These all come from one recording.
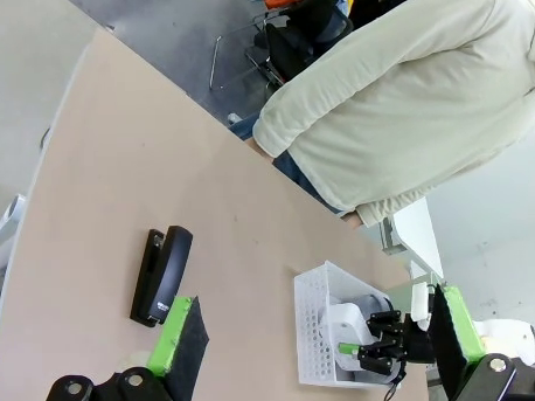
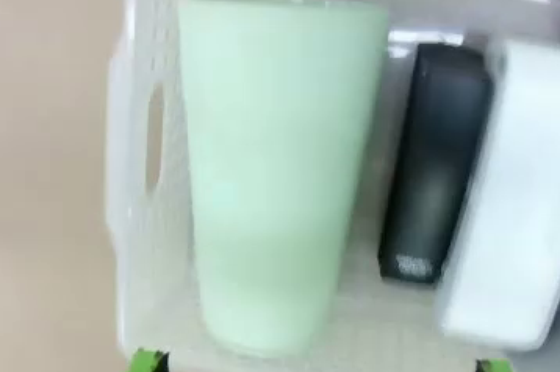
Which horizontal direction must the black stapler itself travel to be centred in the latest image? Left
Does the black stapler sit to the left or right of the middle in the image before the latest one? Left
